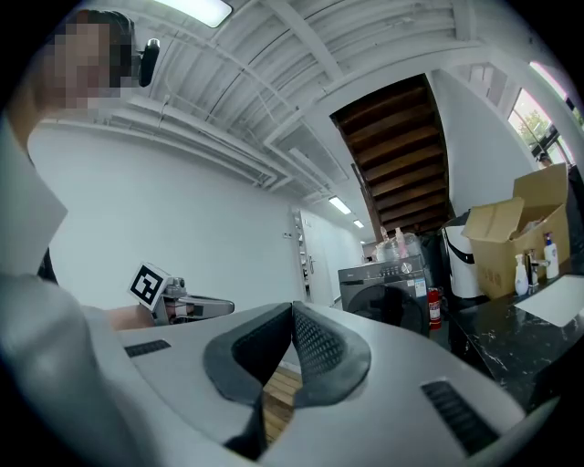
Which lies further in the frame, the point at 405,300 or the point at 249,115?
the point at 249,115

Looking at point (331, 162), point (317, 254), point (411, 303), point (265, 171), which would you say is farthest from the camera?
point (317, 254)

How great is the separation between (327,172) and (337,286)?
2.555 meters

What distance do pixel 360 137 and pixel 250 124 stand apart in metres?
1.325

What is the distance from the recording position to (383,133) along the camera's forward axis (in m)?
1.261

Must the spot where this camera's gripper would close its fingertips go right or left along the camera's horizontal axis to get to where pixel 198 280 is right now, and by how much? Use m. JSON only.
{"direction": "left", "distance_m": 0.864}

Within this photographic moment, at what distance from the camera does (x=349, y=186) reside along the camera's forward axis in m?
2.700

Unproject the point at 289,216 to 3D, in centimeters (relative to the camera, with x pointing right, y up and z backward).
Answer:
(-4.7, 32.7, -244.7)

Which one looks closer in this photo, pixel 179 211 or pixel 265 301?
pixel 179 211

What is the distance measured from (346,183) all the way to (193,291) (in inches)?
115.67

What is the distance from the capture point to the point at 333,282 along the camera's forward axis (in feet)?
10.022

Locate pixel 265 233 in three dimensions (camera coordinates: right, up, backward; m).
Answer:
(-0.370, 0.013, -1.916)

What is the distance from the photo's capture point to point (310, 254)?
2.458 metres

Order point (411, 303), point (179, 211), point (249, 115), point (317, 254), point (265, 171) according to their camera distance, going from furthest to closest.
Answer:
point (317, 254) → point (265, 171) → point (249, 115) → point (179, 211) → point (411, 303)

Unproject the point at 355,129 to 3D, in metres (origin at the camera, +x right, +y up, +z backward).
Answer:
(0.778, 1.298, -1.378)

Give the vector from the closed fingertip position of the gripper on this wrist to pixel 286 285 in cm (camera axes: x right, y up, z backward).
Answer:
(-7.2, -68.3, -185.1)

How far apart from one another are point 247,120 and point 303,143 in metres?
0.806

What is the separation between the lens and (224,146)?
4.216 ft

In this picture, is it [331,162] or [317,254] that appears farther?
[317,254]

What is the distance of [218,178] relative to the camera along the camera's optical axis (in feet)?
5.057

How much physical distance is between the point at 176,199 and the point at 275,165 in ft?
3.992

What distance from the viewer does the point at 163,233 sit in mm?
964

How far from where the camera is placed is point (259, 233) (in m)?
1.836

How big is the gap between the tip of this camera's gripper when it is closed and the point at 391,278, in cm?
91.5

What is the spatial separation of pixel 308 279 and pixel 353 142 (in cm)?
208.8

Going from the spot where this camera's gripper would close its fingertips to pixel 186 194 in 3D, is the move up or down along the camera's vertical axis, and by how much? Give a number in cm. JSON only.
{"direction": "up", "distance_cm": 47.0}

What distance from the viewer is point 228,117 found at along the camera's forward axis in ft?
3.906
